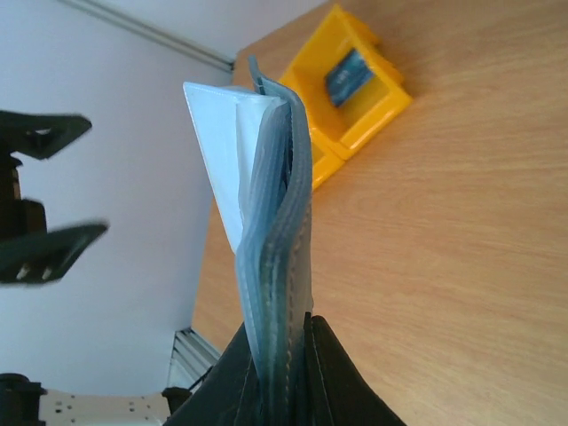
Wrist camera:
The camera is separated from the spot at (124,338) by 847 mm.
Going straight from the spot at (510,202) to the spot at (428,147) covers 116 mm.
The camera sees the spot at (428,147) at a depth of 423 mm.
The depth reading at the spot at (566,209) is 306 mm.
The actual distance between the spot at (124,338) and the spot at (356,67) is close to 795 mm.
